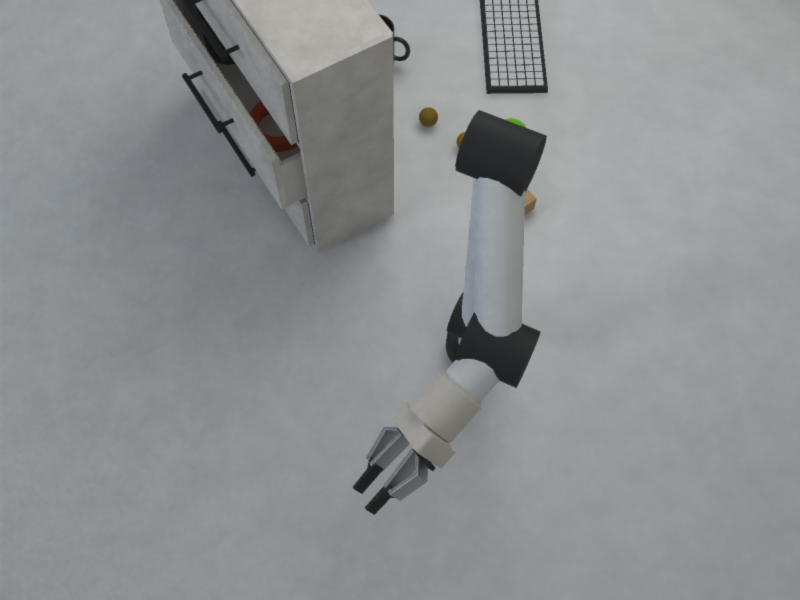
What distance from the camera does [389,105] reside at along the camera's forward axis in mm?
1526

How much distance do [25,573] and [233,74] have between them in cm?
96.1

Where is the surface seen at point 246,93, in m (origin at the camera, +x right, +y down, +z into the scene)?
(-0.290, -0.390, 1.747)

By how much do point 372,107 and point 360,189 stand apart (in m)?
0.218

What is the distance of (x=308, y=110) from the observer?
1.419 m

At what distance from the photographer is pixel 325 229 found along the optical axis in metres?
1.736

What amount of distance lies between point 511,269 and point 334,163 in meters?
0.549

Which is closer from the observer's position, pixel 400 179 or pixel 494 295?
pixel 494 295

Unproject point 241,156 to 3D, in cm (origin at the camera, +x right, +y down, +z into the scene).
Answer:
(-30.6, -27.7, 178.5)

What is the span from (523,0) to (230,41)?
81.4 centimetres

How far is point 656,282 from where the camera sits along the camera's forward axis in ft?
5.803

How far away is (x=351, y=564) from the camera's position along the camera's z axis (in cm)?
153.1

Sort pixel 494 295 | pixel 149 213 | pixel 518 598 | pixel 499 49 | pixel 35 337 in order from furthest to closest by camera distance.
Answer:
1. pixel 499 49
2. pixel 149 213
3. pixel 35 337
4. pixel 518 598
5. pixel 494 295

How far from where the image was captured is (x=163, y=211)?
1838 mm

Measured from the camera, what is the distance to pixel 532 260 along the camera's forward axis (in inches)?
70.46

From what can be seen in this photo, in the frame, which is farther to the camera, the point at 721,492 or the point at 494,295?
the point at 721,492

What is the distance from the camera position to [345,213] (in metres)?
1.729

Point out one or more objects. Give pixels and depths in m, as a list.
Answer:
- ball (428, 117): 1.899 m
